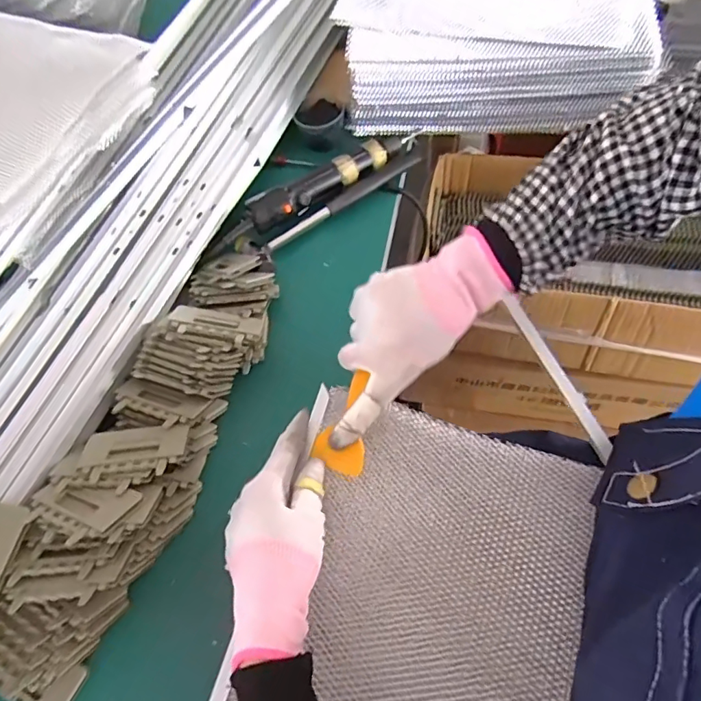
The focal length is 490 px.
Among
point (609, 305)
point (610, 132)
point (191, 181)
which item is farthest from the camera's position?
point (609, 305)

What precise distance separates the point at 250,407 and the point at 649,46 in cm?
55.0

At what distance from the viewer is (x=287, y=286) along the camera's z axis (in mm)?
535

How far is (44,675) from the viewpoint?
14.47 inches

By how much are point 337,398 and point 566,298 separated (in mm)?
363

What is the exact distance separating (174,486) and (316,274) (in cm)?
26.6

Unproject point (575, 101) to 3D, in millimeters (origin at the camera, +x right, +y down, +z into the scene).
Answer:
(259, -287, 568)

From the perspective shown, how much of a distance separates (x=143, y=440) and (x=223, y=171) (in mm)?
310

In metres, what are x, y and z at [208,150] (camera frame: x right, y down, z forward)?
(-0.159, -0.224, 0.551)

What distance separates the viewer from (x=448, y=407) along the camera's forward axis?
3.003 feet

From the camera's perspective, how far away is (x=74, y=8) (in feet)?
2.248

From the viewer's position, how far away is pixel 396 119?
610 mm

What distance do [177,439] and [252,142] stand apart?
1.180 feet

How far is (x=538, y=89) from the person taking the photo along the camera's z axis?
0.551 meters

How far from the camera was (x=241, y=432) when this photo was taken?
1.585 feet

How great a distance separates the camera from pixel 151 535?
411 millimetres

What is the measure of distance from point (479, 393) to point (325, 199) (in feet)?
1.496

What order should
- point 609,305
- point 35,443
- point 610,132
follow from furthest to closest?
point 609,305 > point 35,443 > point 610,132

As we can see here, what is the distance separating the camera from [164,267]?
1.653ft

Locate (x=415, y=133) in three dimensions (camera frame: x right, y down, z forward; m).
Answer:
(0.082, -0.275, 0.625)

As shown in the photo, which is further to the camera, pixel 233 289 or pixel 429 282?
pixel 233 289

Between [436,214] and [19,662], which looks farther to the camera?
[436,214]

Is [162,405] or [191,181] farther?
[191,181]
